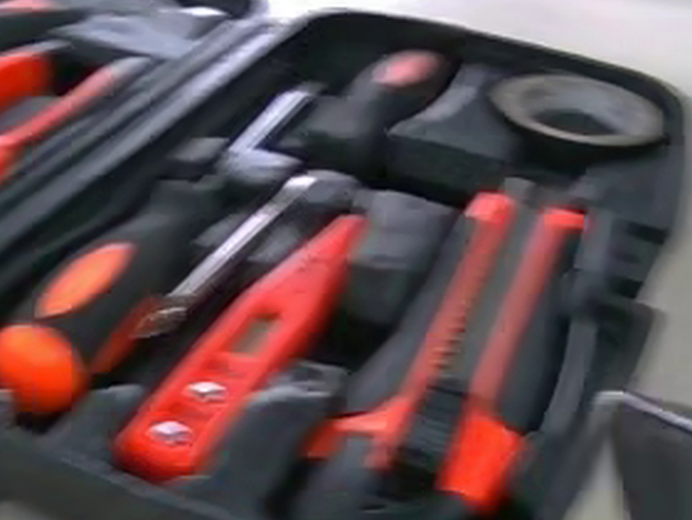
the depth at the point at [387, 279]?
24.0 cm
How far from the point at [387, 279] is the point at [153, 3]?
18.9 cm
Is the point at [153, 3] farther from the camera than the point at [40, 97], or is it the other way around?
the point at [153, 3]
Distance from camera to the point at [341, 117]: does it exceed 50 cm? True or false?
false
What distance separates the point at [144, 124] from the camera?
27.8 cm
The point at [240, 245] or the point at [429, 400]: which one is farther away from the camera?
the point at [240, 245]
